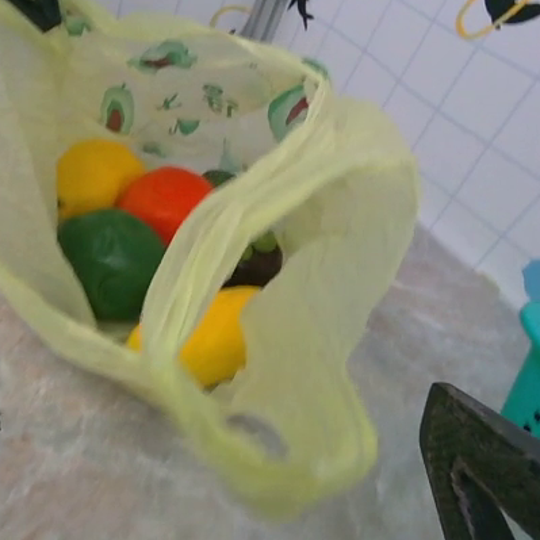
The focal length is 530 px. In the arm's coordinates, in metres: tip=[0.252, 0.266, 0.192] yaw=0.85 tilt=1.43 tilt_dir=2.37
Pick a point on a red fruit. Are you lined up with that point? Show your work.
Red fruit: at (161, 196)
Where the gripper would land if lowered vertically: below the picture
Gap right in the picture ≈ 0.005 m
Gap up in the picture ≈ 0.253 m
Picture right, in the arm's axes = (cos(yaw), sin(yaw)) = (cos(0.85), sin(0.85)) = (0.660, 0.751)
Picture up, in the arm's axes = (-sin(yaw), cos(yaw)) = (-0.751, 0.660)
Move = gap right * picture right + gap up * picture up = 0.005 * (0.660, 0.751) + 0.253 * (-0.751, 0.660) = (-0.187, 0.171) m
Goal = tip + move = (0.252, 0.266) + (-0.187, 0.171) = (0.065, 0.437) m
Distance to move = sqrt((-0.187)^2 + 0.171^2) = 0.253 m
Lined up (within 0.02 m)? 0.253 >= 0.02, so no
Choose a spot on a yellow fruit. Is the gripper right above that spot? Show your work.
Yellow fruit: at (95, 169)
Where the gripper would land if lowered vertically: below the picture
Gap right in the picture ≈ -0.045 m
Gap up in the picture ≈ 0.280 m
Picture right, in the arm's axes = (cos(yaw), sin(yaw)) = (cos(0.85), sin(0.85)) = (0.660, 0.751)
Picture up, in the arm's axes = (-sin(yaw), cos(yaw)) = (-0.751, 0.660)
Move = gap right * picture right + gap up * picture up = -0.045 * (0.660, 0.751) + 0.280 * (-0.751, 0.660) = (-0.240, 0.151) m
Goal = tip + move = (0.252, 0.266) + (-0.240, 0.151) = (0.012, 0.417) m
Distance to move = sqrt((-0.240)^2 + 0.151^2) = 0.284 m
Lined up (within 0.02 m)? 0.284 >= 0.02, so no
